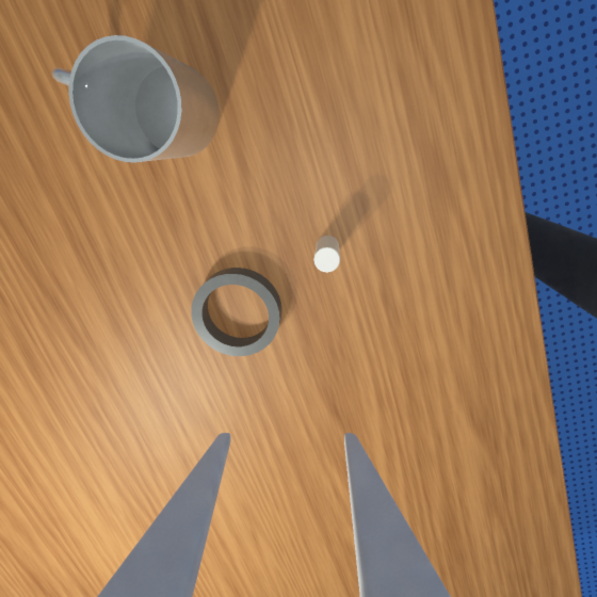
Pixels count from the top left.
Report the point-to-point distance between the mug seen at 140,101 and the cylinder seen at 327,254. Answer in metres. approx 0.241m
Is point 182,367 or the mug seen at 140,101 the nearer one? That would be the mug seen at 140,101.
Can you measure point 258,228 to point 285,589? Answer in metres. Roughly 0.567m.
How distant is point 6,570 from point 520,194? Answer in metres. My estimate is 0.937m.
